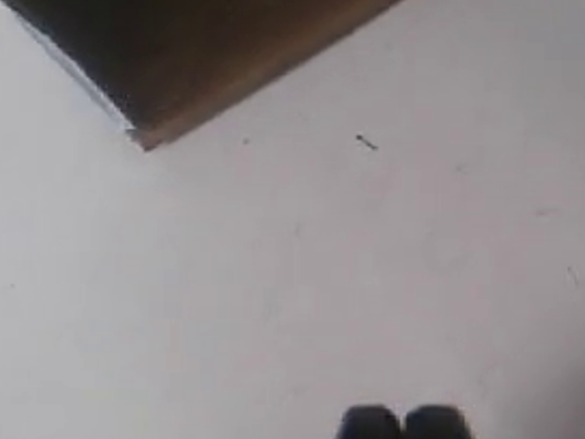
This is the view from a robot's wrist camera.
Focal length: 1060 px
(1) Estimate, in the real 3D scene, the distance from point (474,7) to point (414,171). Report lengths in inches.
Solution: Estimated: 1.7 inches.
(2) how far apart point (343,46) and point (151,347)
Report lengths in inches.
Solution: Just about 3.2 inches.
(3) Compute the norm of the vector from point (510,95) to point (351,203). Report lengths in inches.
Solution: 1.6 inches
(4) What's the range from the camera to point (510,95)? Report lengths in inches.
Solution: About 8.9 inches from the camera.
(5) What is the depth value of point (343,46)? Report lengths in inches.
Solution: That's 9.6 inches.
